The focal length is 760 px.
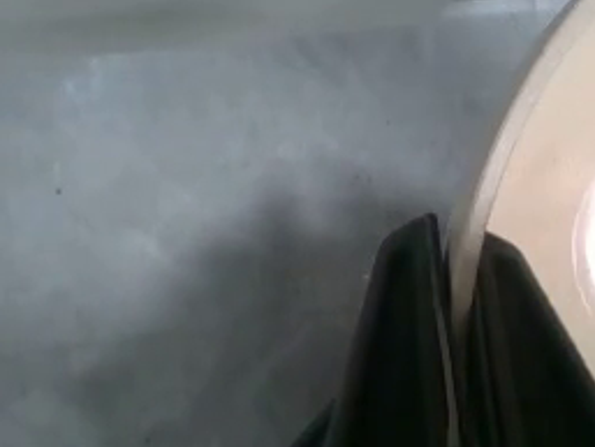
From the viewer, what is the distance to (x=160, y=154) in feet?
2.113

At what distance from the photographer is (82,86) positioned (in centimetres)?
63.9

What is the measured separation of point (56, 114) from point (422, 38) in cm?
30.6

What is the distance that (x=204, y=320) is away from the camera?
0.657 meters

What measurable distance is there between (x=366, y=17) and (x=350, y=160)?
0.144 meters

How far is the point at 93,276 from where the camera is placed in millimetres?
649

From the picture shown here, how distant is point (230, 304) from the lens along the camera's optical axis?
0.656 meters

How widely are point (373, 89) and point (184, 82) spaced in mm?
157

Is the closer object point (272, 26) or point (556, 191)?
point (556, 191)

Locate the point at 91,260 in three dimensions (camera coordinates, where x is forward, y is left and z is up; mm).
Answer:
(647, 167, -32)

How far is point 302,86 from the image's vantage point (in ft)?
2.132

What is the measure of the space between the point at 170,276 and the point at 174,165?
0.093m

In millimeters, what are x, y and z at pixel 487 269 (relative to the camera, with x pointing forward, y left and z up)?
(99, -25, -6)

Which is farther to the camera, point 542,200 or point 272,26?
point 272,26

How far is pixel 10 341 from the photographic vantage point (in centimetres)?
65.1

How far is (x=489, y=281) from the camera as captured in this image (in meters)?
0.097

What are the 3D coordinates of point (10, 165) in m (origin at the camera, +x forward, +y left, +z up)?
(0.638, 0.225, 0.044)

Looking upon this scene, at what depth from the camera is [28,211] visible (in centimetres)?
64.2

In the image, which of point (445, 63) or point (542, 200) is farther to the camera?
point (445, 63)

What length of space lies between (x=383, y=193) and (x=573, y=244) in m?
0.507

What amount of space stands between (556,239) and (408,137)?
513mm
